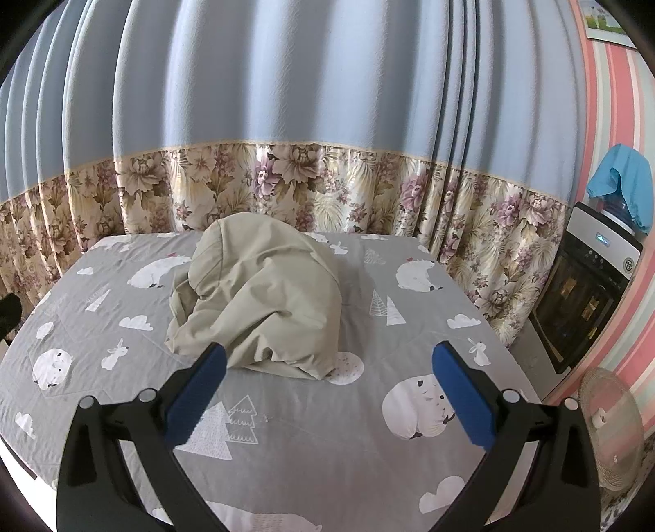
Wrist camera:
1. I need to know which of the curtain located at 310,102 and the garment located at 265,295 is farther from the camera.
curtain
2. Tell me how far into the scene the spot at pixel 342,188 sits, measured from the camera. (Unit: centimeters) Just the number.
69.1
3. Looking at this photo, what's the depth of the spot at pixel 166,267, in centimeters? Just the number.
48.3
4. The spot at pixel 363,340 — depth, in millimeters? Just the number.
370
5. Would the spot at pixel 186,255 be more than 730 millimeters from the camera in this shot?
Nope.
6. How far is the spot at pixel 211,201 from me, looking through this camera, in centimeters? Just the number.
65.4
